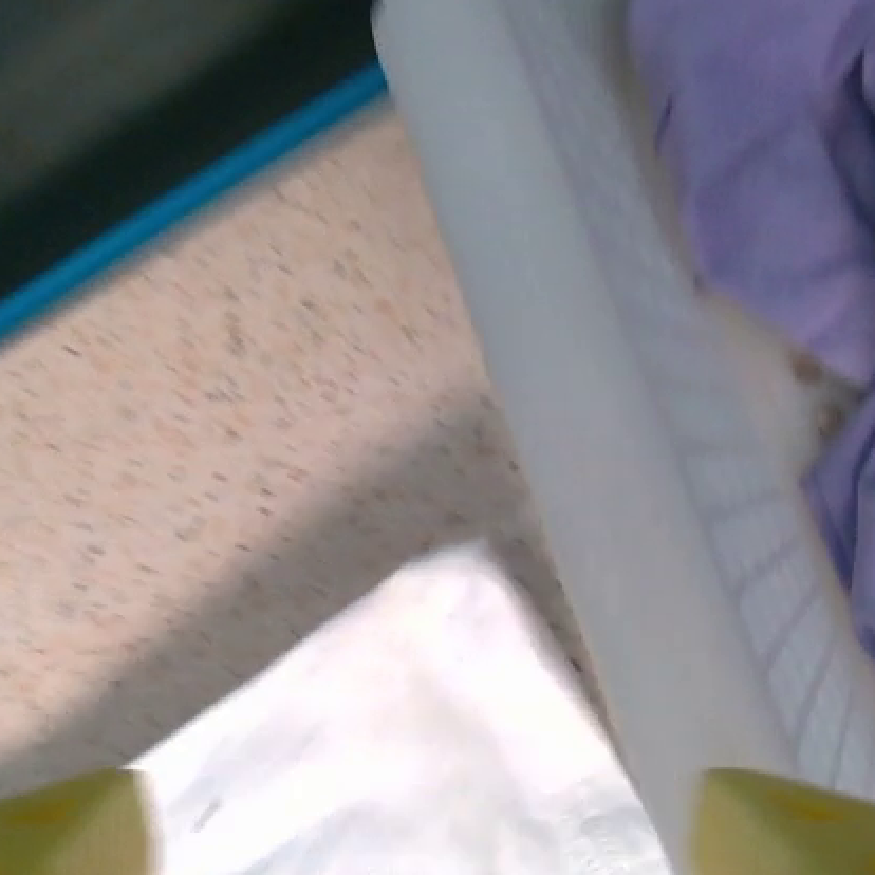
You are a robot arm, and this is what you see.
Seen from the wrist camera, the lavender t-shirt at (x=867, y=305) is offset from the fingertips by 8 cm right.
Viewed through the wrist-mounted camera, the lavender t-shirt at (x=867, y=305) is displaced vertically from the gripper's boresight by 4 cm up.
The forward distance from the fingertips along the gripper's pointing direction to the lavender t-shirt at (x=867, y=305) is 8 cm.
